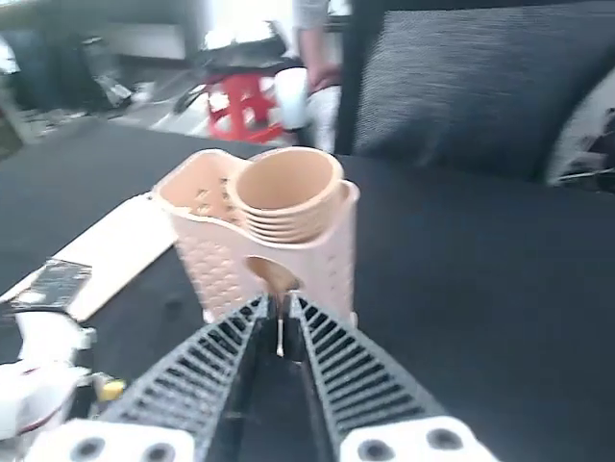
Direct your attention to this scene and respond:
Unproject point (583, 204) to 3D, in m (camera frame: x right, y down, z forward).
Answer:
(0.309, -0.022, 0.481)

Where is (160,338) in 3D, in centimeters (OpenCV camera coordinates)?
(-13.3, 10.7, 41.3)

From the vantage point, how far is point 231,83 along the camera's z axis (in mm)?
1765

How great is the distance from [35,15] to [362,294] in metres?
2.382

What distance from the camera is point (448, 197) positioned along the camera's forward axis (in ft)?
1.687

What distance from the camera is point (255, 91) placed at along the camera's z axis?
1853 mm

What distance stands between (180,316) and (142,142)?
13.90 inches

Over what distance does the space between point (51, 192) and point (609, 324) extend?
0.675 m

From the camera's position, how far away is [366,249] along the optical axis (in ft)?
1.552

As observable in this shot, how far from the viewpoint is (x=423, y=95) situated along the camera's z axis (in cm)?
66.2

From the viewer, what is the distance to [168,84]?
255.1cm

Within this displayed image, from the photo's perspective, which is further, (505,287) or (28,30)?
(28,30)

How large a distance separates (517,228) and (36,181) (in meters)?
0.642

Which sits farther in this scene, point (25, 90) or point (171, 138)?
point (25, 90)

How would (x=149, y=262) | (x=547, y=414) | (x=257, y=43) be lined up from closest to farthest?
(x=547, y=414) → (x=149, y=262) → (x=257, y=43)

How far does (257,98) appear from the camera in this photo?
6.105 feet

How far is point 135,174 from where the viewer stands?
0.621 m
